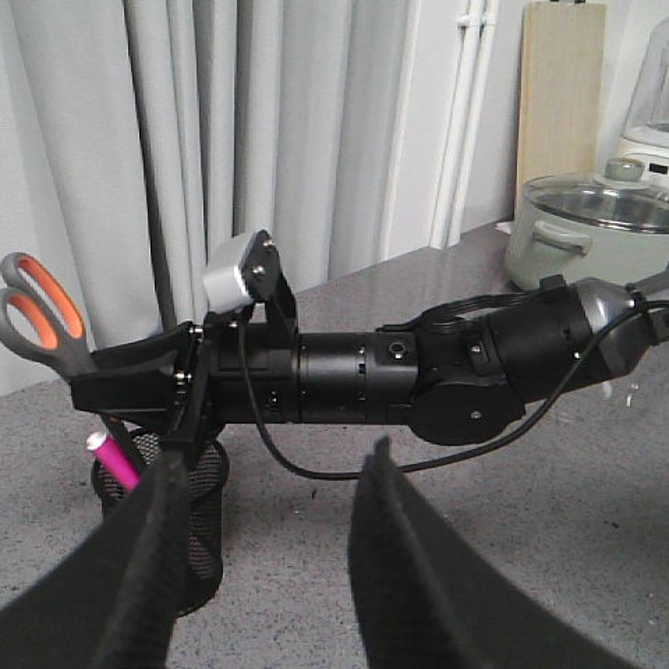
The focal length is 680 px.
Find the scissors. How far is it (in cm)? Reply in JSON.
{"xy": [32, 291], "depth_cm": 38.3}
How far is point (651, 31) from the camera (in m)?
1.208
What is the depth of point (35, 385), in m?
0.698
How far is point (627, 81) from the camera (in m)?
1.262
